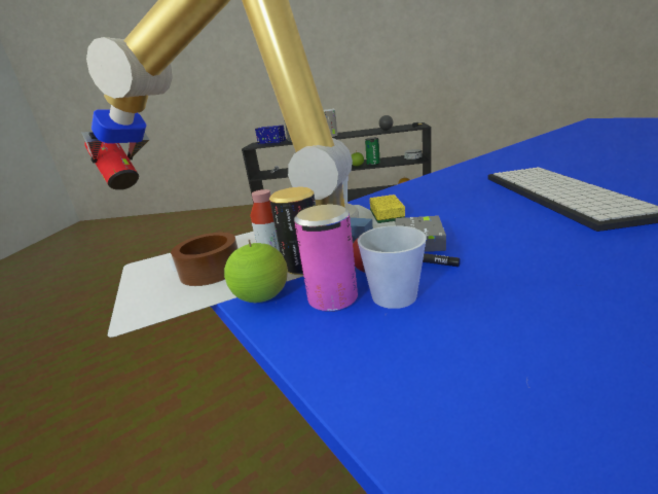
[INFO] depth of the can located at column 327, row 256: 40.4 cm
[INFO] the keyboard located at column 578, row 199 z-depth: 63.9 cm
[INFO] depth reading for the cup located at column 393, row 268: 39.8 cm
[INFO] estimated depth of the sponge located at column 387, row 208: 68.4 cm
[INFO] true distance the cup located at column 393, row 268 to the can located at column 327, row 256: 7.6 cm
[INFO] real distance the keyboard located at column 578, row 199 to the sponge located at column 387, row 208: 34.4 cm
[INFO] camera range gap point column 418, row 235 over point column 617, row 394: 14.6 cm
